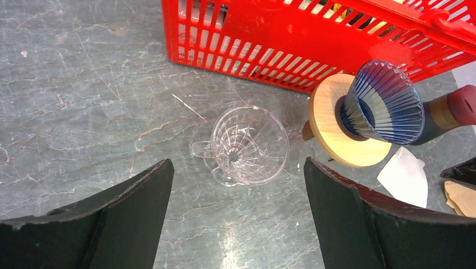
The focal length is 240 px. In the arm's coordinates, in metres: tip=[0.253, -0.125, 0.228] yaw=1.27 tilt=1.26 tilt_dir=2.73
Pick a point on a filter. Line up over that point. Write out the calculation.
Filter: at (382, 113)
Going straight down, the gripper lands at: (190, 200)
Gap right in the picture ≈ 0.204 m
Gap up in the picture ≈ 0.095 m
Picture right, in the arm's axes = (cos(yaw), sin(yaw)) = (cos(1.27), sin(1.27)) = (0.296, 0.955)
Picture up, in the arm's axes = (-sin(yaw), cos(yaw)) = (-0.955, 0.296)
Move = gap right * picture right + gap up * picture up = 0.204 * (0.296, 0.955) + 0.095 * (-0.955, 0.296) = (-0.030, 0.223) m
Goal = tip + move = (0.253, -0.125) + (-0.030, 0.223) = (0.223, 0.098) m
Length of the move = sqrt((-0.030)^2 + 0.223^2) = 0.225 m
Lined up already (within 0.02 m)? 0.225 >= 0.02, so no
